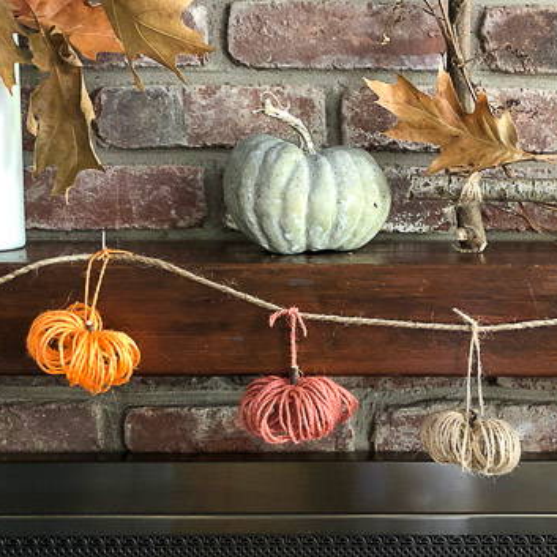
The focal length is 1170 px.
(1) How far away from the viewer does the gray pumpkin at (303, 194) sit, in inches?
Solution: 35.3 in
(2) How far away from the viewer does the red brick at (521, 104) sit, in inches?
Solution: 40.6 in
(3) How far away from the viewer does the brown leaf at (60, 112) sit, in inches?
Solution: 36.5 in
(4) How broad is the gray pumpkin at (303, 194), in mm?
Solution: 128 mm
